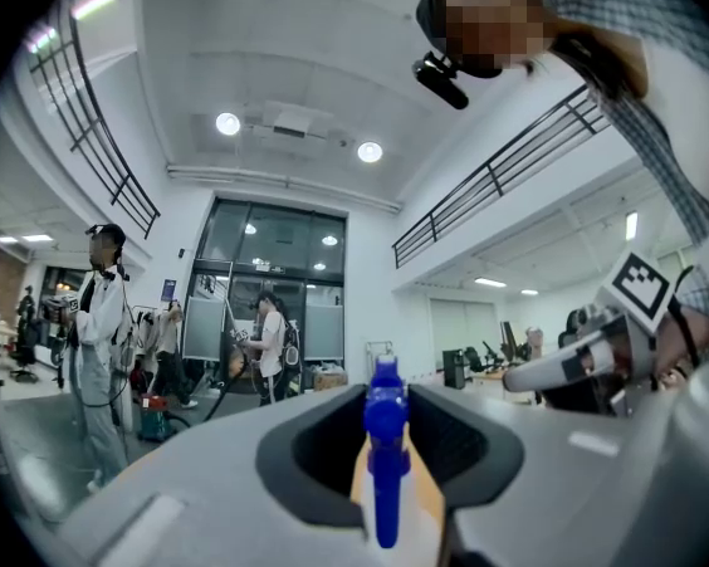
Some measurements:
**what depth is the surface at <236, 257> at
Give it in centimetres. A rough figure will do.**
316

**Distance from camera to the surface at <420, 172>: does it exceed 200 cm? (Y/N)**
Y

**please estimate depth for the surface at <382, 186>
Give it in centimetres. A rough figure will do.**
415

